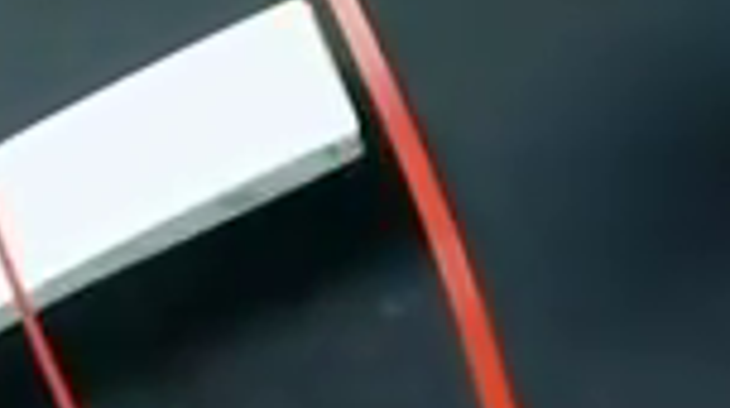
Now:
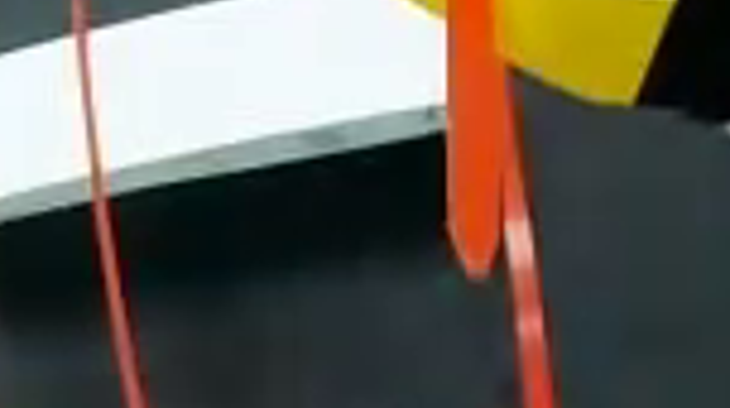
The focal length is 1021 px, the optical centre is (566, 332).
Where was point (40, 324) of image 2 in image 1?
out of view
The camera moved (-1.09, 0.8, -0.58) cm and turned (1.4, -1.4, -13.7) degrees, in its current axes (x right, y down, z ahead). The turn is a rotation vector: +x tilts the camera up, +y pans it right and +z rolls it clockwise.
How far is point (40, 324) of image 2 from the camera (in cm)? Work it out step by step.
In image 1: out of view, so can't triangulate
Depth ≈ 49.4 cm
